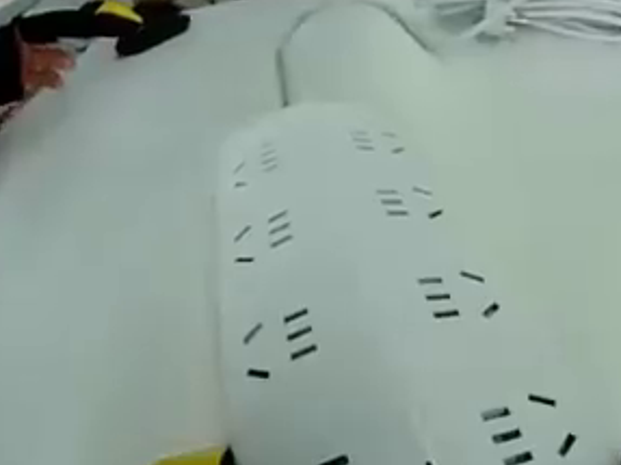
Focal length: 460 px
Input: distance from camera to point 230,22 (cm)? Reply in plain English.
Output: Point 230,22 sits about 49.9 centimeters away.
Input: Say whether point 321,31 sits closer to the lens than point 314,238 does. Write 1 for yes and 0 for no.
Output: 0
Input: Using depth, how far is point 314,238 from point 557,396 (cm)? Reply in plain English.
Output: Straight line: 9.4 centimeters.
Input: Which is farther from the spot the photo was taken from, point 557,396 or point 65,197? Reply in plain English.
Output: It would be point 65,197.
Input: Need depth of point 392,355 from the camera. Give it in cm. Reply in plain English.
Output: Approximately 12.0 centimeters.
